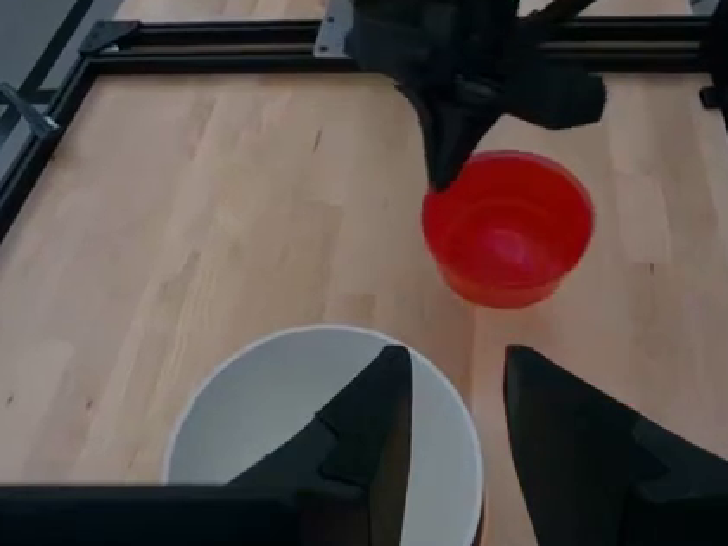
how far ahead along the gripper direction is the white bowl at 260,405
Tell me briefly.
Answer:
Looks like 6.7 inches.
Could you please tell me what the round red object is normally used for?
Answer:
It is normally used for holding food or other small items.
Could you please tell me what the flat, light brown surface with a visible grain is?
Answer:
It is a wooden tabletop.
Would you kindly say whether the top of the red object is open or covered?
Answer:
The top of the red object is open.
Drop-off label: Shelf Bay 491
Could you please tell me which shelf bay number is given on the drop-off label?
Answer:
Shelf Bay 491
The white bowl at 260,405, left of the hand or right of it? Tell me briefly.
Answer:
I'd say left.
